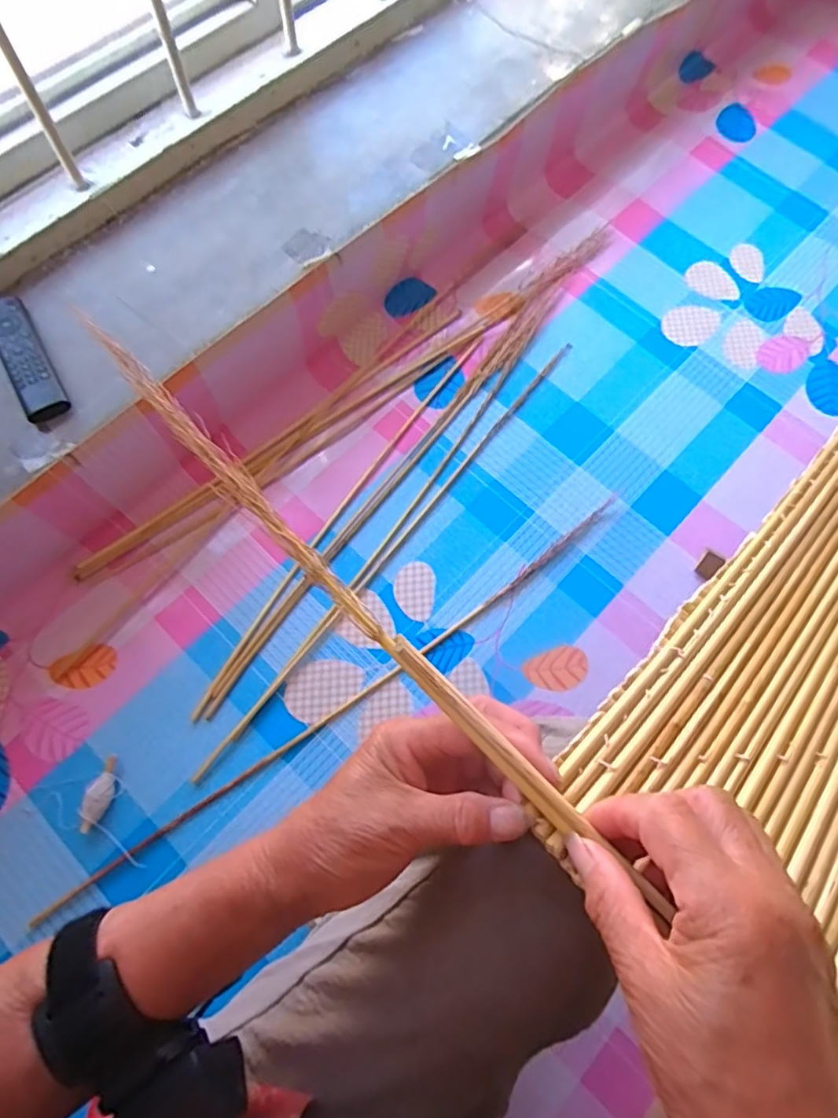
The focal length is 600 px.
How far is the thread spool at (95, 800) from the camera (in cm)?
65.4
